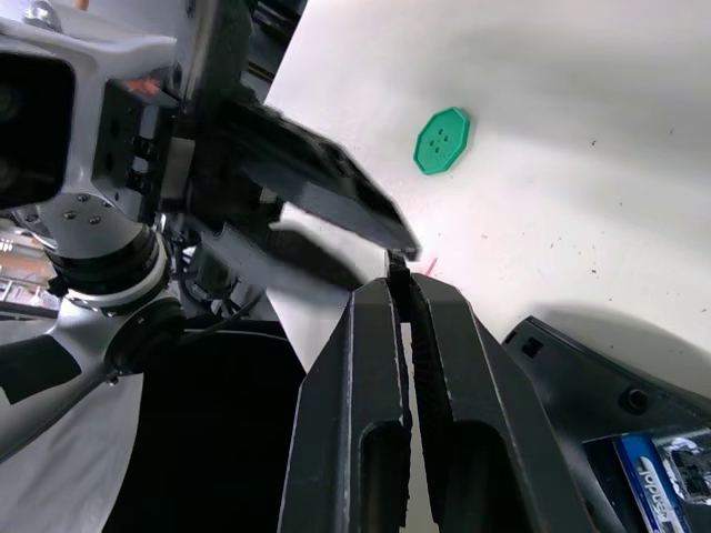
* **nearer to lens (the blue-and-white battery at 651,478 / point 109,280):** blue-and-white battery at 651,478
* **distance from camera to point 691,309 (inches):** 6
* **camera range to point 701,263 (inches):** 6
